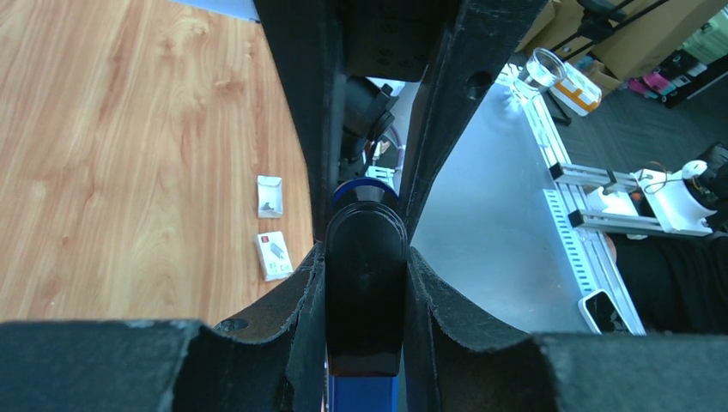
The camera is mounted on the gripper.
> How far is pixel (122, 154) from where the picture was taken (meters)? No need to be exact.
0.44 meters.
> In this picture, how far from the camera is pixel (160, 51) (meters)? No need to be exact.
0.53 meters.
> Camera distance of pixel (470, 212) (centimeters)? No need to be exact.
62 centimeters.
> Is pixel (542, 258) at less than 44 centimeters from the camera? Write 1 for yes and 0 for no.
0
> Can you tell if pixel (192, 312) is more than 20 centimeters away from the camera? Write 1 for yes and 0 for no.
1
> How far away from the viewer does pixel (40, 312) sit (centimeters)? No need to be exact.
34 centimeters.
